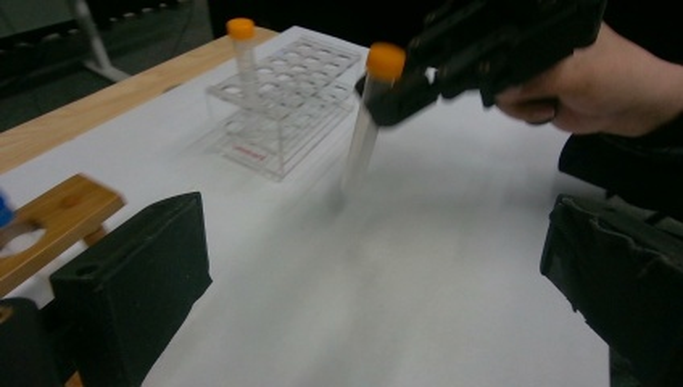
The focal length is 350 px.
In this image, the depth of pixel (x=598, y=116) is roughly 24.0 centimetres.
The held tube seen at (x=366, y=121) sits 22.0 centimetres from the camera.
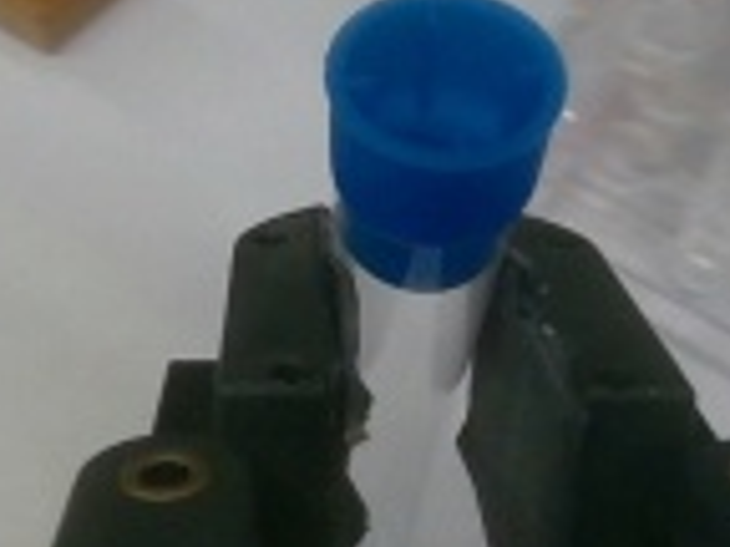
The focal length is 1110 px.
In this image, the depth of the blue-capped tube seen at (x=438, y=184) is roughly 7.2 centimetres.
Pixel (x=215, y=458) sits 7.2 centimetres from the camera.
